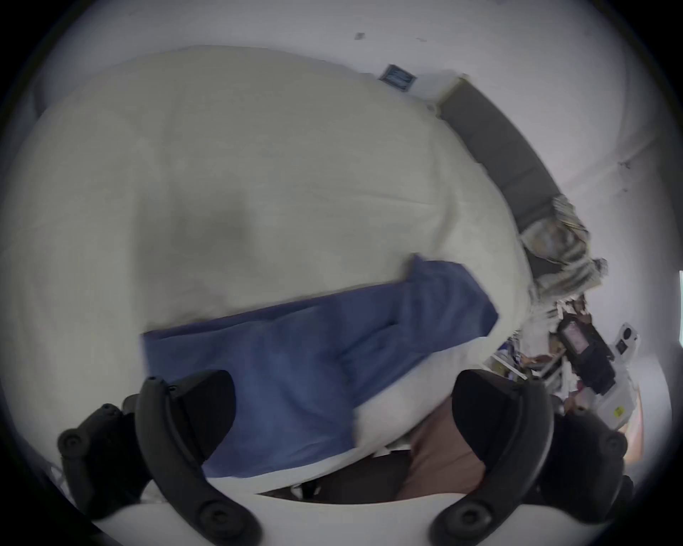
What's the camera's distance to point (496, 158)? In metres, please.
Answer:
0.638
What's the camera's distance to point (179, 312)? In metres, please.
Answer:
0.149
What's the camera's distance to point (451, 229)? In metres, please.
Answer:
0.384
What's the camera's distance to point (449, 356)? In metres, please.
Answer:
0.292
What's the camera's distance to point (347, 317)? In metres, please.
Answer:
0.218
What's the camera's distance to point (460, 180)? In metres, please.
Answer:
0.512
